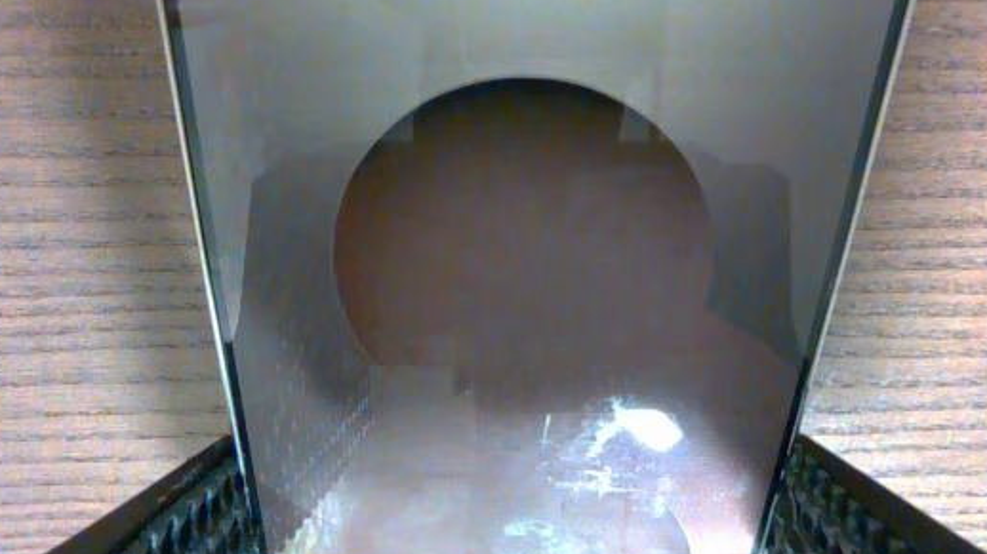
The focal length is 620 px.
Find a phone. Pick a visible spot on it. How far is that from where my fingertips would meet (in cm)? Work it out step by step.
Where the fingertips would meet: at (519, 471), depth: about 9.5 cm
Phone: at (530, 109), depth: about 7.2 cm
Ahead = object depth - fingertip depth = 7.2 - 9.5 = -2.3 cm
Right of the fingertips: about 0.1 cm
Down from the fingertips: about -5.0 cm
Distance = sqrt(ahead^2 + right^2 + down^2) = sqrt((-2.3)^2 + 0.1^2 + (-5.0)^2) = 5.5 cm
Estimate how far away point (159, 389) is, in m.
0.090
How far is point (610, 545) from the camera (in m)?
0.095
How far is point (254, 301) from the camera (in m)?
0.079
